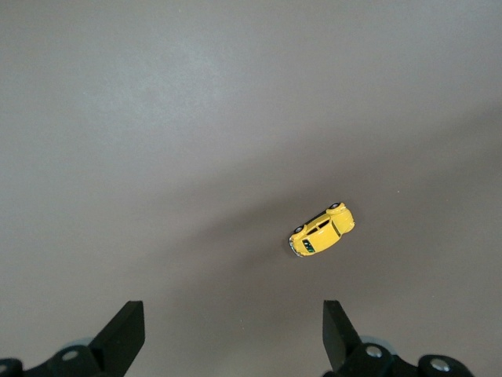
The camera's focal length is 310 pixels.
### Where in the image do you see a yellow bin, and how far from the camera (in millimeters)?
not found

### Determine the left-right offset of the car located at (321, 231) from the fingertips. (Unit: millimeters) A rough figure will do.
right by 114

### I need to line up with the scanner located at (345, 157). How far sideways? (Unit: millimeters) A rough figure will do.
not found

